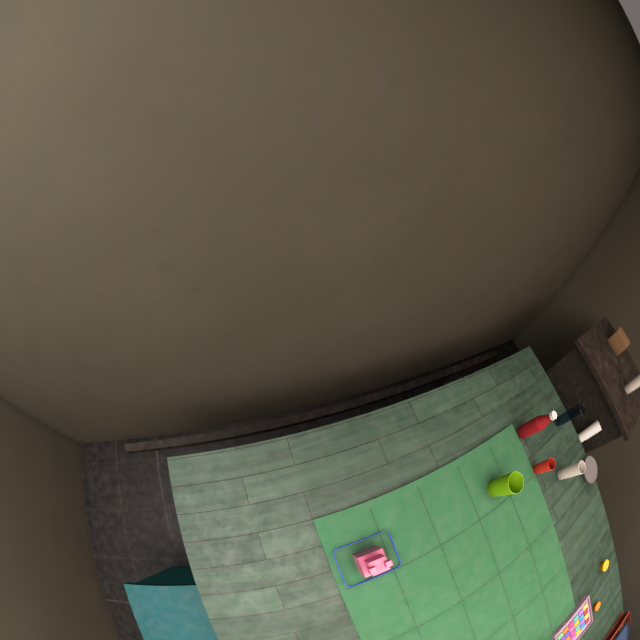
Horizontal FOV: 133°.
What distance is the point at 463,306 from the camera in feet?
3.968

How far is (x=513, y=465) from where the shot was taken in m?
0.775

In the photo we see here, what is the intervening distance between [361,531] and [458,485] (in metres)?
0.367

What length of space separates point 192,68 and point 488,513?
4.527ft

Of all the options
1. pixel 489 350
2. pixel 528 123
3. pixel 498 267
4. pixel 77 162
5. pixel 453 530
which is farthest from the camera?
pixel 489 350

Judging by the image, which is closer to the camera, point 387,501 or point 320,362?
point 387,501

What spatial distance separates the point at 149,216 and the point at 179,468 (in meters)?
0.714

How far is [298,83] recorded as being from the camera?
34.2cm

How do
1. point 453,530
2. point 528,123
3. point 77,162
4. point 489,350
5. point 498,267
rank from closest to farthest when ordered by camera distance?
point 77,162
point 528,123
point 453,530
point 498,267
point 489,350

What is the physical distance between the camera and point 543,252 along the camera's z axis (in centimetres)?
106.4

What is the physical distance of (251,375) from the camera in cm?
108.4

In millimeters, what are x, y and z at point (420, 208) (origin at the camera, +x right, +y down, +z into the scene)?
(265, -294, 653)

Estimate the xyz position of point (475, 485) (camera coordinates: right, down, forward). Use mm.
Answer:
(543, 578, 732)

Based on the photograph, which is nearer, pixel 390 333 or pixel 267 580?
pixel 267 580

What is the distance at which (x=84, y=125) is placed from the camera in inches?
9.93

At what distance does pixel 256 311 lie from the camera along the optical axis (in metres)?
0.785

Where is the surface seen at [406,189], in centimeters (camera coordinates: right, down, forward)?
(20.9, -31.6, 59.2)

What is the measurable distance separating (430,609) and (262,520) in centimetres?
62.5

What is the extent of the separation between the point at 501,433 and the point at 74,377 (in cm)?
165.3

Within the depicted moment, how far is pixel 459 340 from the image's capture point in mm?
1585

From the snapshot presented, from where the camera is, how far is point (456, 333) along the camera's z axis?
4.805ft

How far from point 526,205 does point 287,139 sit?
0.881 meters

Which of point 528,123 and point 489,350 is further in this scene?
point 489,350
